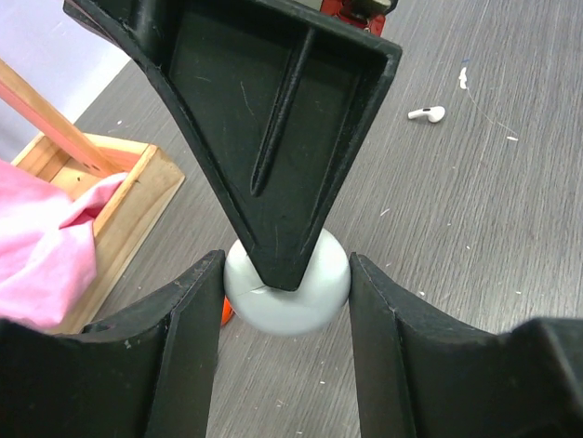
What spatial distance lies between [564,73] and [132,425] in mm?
411

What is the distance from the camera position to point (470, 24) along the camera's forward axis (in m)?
0.40

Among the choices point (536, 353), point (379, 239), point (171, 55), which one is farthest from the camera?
point (379, 239)

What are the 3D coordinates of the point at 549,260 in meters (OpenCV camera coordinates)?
(0.175, 0.028, 0.245)

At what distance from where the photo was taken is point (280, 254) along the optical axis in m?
0.12

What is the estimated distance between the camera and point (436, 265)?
0.881ft

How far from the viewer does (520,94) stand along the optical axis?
327 mm

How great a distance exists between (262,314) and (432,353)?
3.27 inches

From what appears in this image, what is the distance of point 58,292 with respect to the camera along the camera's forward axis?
28.4cm

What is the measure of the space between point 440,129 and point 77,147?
14.81 inches

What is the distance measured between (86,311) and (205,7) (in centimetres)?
33.1

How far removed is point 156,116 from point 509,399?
53.2 centimetres

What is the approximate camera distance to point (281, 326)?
13.7 cm

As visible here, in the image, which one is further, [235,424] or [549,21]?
[549,21]

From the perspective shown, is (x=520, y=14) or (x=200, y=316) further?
(x=520, y=14)

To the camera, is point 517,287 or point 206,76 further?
point 517,287

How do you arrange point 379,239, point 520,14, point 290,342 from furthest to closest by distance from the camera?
point 520,14 > point 379,239 > point 290,342

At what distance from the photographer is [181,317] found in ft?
0.29

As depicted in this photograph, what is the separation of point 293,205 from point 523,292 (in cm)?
20.6

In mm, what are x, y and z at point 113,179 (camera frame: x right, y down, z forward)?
(-184, -41, 374)

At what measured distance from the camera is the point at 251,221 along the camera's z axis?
114 millimetres

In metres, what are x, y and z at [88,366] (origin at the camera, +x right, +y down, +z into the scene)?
(-0.027, 0.020, 0.049)

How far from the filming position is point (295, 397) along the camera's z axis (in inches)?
9.87
